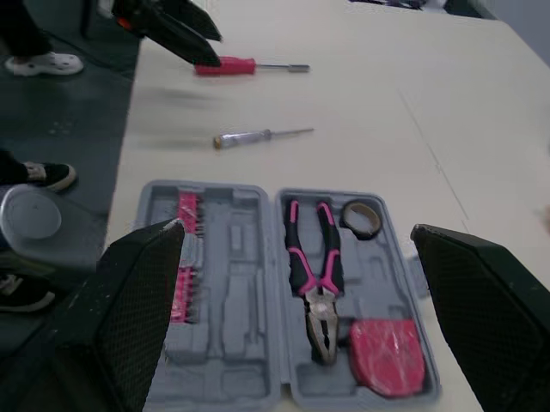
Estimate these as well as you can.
distance camera pixel 489,332
(in meters) No need to be exact. 0.07
distance camera pixel 129,222
(in meters) No need to be exact. 0.31
distance camera pixel 300,314
(in meters) No need to be exact. 0.27
